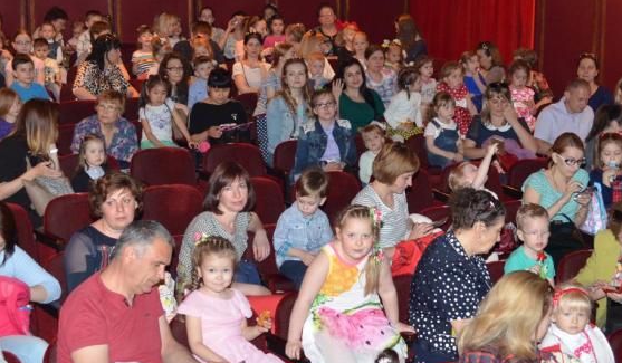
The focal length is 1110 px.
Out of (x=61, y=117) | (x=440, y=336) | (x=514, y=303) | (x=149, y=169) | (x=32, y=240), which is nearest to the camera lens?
(x=514, y=303)

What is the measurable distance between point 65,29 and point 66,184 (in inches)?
295

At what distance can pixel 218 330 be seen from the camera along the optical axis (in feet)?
15.1

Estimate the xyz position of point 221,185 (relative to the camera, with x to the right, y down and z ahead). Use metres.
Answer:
(-0.43, 0.02, 5.33)

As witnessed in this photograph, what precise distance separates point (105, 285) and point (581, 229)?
328cm

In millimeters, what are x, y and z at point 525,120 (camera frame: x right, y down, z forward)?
(1701, -485, 8826)

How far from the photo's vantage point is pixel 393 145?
229 inches

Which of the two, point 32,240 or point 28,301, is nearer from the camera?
point 28,301

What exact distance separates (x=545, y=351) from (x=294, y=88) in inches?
153

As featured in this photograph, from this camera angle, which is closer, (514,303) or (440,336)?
(514,303)

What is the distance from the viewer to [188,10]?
1428cm

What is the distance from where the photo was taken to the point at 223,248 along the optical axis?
15.0 ft

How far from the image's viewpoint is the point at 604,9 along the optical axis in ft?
40.3

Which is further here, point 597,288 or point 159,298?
point 597,288

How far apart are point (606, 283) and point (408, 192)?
204cm

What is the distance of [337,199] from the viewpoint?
6791 millimetres

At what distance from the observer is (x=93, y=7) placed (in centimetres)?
1376

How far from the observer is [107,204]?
5061 mm

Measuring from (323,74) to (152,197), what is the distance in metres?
3.35

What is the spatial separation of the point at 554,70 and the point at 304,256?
328 inches

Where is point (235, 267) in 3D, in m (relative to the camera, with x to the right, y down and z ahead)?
(-0.33, 0.38, 4.83)

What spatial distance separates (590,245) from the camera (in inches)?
246

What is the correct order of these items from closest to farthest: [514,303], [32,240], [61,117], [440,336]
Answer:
[514,303] < [440,336] < [32,240] < [61,117]
